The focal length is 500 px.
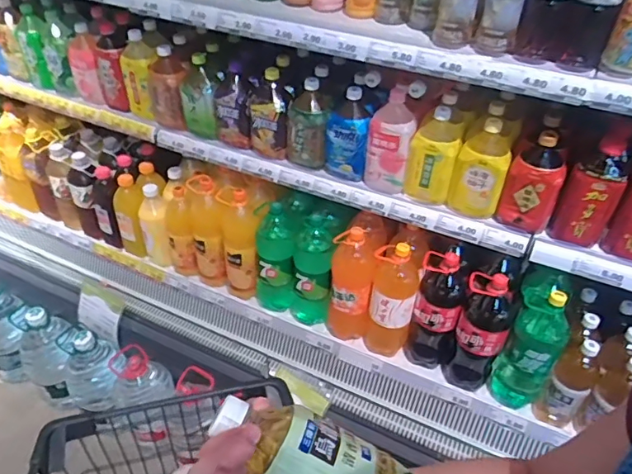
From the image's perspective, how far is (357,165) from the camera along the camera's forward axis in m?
1.050

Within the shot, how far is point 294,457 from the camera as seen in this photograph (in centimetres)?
31.3

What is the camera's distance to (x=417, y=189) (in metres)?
1.008

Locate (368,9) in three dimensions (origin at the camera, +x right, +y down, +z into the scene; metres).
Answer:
(0.096, -0.417, 0.908)

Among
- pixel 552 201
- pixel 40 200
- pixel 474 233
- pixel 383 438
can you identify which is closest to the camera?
pixel 552 201

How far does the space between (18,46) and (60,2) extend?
0.551 ft

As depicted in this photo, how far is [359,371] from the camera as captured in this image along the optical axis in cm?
123.0

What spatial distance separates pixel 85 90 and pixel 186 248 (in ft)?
1.636

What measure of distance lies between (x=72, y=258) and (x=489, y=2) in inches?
53.69

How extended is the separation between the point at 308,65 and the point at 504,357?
2.512 feet

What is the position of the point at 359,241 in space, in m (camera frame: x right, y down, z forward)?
(0.096, 0.010, 1.092)

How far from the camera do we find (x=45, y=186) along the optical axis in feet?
4.910

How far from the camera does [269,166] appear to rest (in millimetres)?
1154

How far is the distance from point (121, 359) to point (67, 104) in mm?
711

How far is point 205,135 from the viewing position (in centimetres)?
121.6

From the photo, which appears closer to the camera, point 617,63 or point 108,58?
point 617,63

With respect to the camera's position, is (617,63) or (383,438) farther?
(383,438)

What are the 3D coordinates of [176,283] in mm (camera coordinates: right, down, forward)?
(-399, 134, 1421)

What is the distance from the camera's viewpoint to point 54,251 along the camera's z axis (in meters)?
1.550

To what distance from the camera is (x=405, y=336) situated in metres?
1.172

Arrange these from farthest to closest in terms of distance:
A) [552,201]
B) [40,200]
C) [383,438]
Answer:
[40,200] → [383,438] → [552,201]

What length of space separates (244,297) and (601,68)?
96.4cm

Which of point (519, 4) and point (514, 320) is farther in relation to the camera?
point (514, 320)
